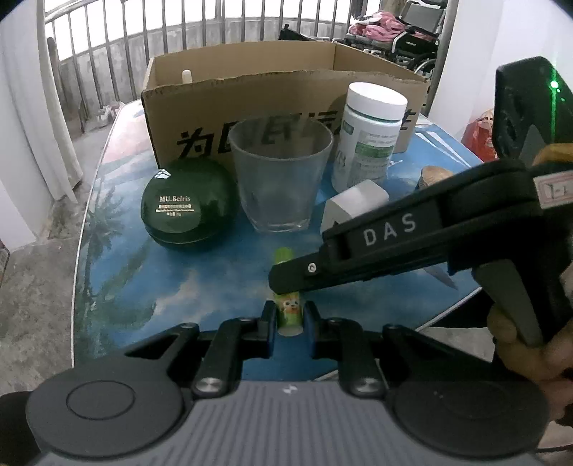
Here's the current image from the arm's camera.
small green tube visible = True.
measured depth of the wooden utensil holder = Not in frame.
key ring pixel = Key ring not found.
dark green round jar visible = True.
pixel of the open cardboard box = (251, 97)
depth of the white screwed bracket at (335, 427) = White screwed bracket not found.
